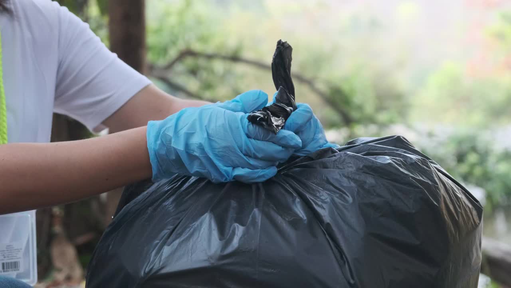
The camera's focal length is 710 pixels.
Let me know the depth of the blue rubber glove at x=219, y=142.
Roughly 82.6 centimeters.
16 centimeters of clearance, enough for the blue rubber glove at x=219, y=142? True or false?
True.
